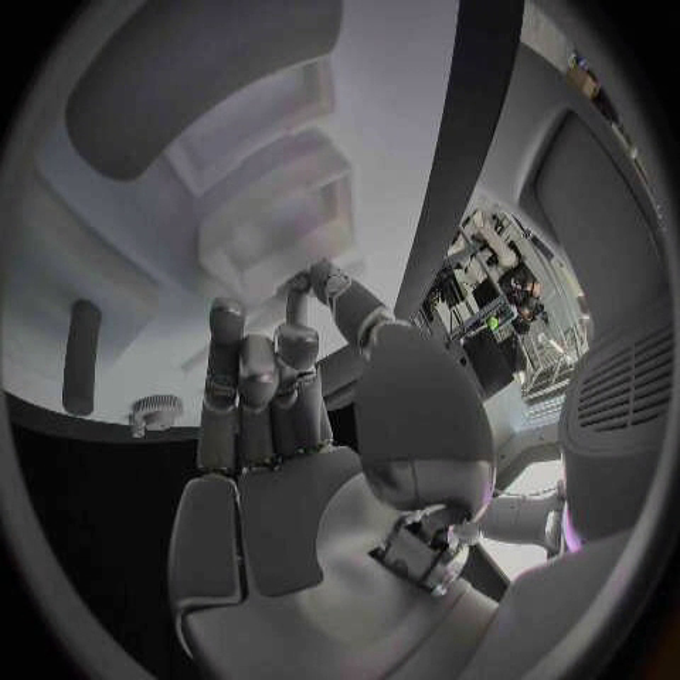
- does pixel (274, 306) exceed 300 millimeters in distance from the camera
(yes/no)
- no
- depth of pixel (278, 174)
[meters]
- 0.068 meters
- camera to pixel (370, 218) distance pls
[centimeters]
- 11.2 centimeters
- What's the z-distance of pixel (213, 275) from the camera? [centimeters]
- 9.1 centimeters
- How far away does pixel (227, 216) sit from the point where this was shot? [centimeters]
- 7.0 centimeters
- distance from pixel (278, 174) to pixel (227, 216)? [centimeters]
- 2.7 centimeters
